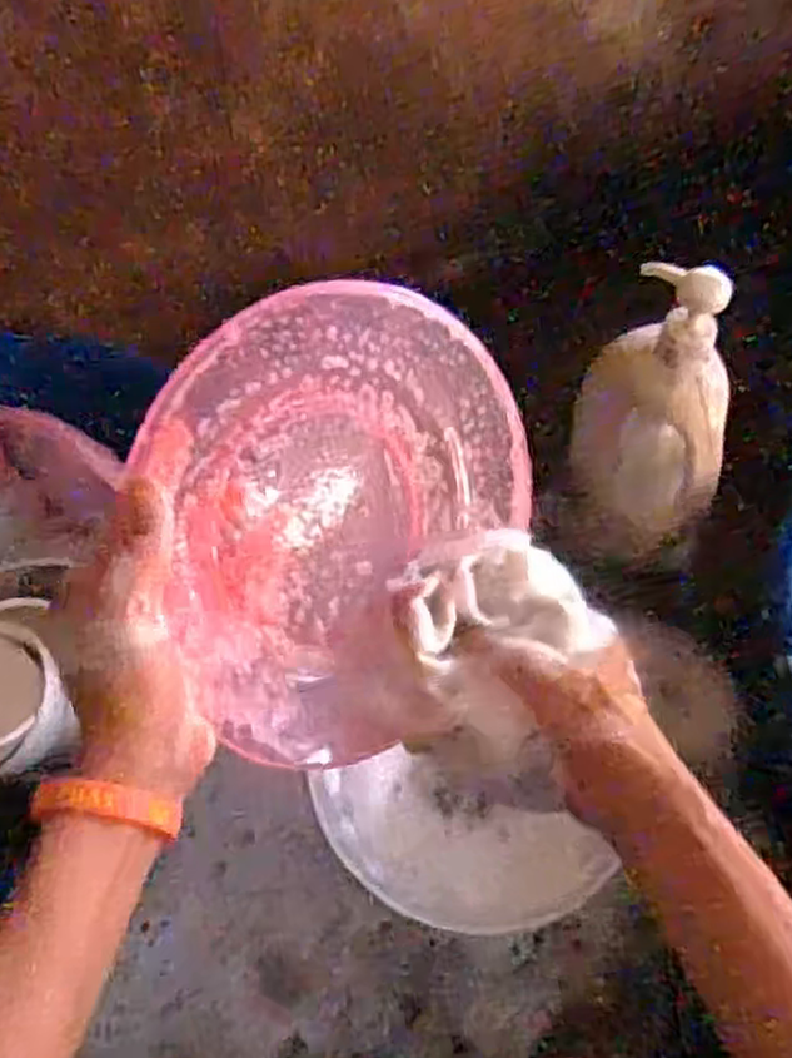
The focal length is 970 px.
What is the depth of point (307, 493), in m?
0.447
